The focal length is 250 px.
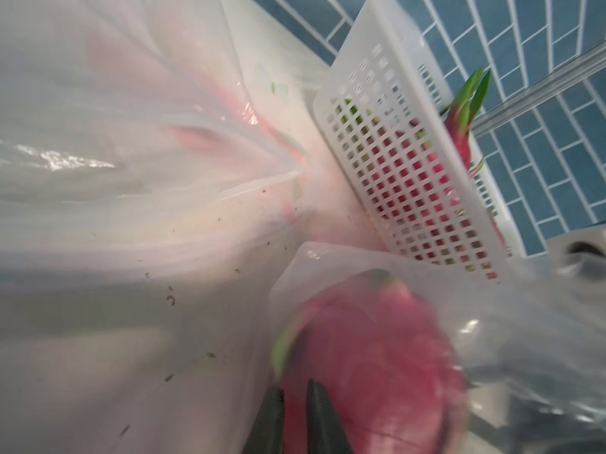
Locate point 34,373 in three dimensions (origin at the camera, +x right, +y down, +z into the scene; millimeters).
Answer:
(-93, 48, 82)

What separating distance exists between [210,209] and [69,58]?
0.096m

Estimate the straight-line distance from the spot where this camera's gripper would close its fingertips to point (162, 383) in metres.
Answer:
0.062

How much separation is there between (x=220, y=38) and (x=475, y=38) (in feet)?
1.450

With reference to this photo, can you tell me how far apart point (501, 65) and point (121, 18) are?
0.629m

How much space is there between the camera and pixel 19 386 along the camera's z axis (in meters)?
0.079

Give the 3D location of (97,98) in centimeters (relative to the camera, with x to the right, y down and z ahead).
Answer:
(-10.6, -6.2, 13.2)

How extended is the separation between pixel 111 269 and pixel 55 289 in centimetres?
1.9

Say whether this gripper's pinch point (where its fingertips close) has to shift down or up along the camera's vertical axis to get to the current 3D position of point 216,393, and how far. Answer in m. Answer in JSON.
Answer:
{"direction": "down", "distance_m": 0.021}

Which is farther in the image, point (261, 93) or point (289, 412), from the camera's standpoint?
point (261, 93)

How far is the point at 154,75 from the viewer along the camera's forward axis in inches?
6.42

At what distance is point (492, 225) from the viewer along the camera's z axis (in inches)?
8.42

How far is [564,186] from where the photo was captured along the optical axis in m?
0.557

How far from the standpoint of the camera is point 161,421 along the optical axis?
0.333ft

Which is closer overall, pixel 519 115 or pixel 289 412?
pixel 289 412

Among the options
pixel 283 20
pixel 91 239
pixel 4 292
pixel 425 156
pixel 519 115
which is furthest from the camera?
pixel 519 115

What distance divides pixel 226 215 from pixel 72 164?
0.076 meters

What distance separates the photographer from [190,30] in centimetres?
20.2

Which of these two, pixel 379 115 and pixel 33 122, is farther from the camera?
pixel 379 115

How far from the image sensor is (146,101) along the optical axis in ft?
0.496

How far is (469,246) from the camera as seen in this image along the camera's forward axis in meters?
0.235

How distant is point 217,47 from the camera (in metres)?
0.219

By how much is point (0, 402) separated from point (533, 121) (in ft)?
2.821

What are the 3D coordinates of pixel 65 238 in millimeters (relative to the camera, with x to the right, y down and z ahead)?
(-98, 4, 102)

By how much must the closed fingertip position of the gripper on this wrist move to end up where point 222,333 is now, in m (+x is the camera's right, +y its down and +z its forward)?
(-0.041, -0.002, 0.042)

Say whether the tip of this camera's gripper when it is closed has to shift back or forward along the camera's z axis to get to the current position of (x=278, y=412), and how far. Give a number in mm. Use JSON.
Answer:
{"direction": "back", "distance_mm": 19}

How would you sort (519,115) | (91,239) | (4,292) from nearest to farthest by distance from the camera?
(4,292) < (91,239) < (519,115)
